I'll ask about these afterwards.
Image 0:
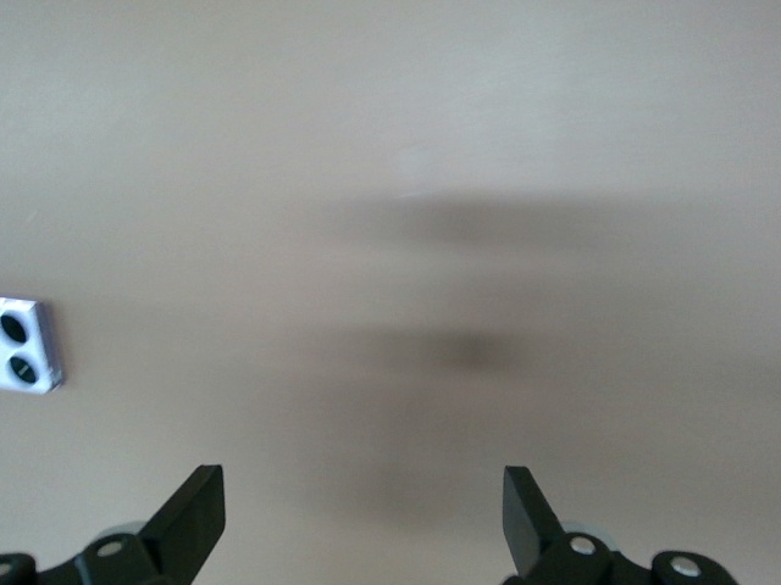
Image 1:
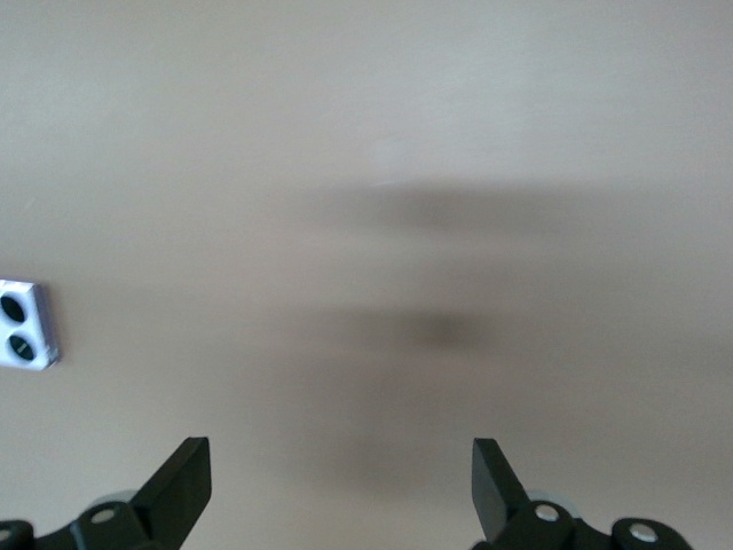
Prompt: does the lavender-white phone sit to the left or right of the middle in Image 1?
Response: Left.

